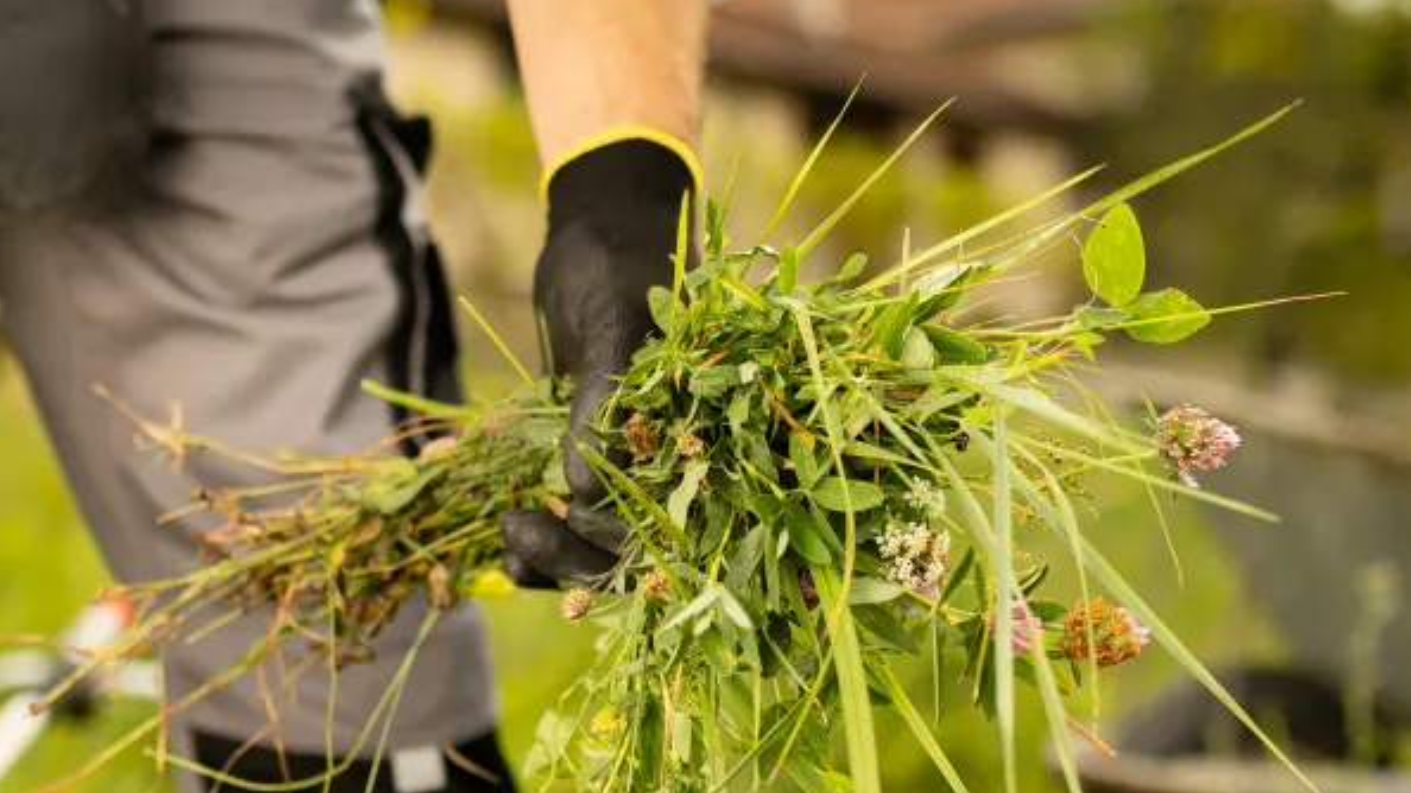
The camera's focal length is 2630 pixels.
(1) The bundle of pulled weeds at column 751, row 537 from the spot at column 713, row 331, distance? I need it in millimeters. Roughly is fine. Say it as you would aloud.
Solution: Seventy-three millimetres.
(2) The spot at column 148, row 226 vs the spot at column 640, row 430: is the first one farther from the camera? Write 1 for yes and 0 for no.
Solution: 1
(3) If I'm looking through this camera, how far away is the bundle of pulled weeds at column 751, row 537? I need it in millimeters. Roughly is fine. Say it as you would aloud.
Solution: Eight hundred fourteen millimetres.
